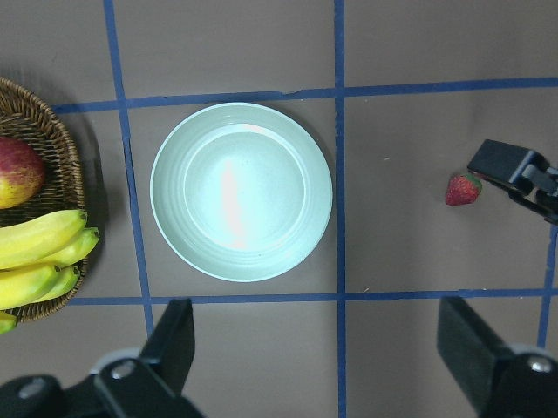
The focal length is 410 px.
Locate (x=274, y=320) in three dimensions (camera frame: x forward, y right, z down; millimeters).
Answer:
(500, -15, 138)

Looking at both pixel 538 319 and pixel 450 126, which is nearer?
pixel 450 126

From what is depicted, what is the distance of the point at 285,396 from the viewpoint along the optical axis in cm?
52.5

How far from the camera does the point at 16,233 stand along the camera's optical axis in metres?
0.389

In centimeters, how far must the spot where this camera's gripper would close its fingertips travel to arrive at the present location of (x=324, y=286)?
33.4

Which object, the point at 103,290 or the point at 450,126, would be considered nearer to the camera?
the point at 450,126

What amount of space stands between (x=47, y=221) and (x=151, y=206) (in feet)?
0.369

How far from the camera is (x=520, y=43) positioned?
1.358 feet

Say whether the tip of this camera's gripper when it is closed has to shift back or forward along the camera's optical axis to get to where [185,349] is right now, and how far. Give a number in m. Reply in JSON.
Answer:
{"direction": "back", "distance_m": 0.027}

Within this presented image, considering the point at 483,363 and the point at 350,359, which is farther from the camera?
the point at 350,359

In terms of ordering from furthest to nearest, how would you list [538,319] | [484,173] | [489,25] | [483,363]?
[538,319], [489,25], [484,173], [483,363]

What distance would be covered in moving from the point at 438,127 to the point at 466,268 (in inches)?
6.58

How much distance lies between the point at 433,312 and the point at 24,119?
516mm

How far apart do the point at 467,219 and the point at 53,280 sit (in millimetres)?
448

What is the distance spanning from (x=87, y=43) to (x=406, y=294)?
17.92 inches

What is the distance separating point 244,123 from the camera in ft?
1.426

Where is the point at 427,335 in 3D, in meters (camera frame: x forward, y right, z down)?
(0.495, 0.172, 0.156)

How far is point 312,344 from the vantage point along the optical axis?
50.5cm

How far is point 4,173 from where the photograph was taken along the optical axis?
1.308 feet

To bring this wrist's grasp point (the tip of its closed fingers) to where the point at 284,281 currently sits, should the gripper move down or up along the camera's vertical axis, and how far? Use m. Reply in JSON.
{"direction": "down", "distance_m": 0.050}

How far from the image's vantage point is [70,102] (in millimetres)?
450

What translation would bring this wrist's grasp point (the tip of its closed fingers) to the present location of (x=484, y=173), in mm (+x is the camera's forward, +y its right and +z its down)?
(154, 141, -65)

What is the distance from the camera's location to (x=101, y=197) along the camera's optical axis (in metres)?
0.474

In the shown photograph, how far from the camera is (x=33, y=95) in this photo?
1.363 ft

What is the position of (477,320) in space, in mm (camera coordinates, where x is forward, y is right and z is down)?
(123, 58, 34)

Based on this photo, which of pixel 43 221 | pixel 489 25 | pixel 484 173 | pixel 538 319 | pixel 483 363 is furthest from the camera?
pixel 538 319

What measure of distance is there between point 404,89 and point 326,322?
284 mm
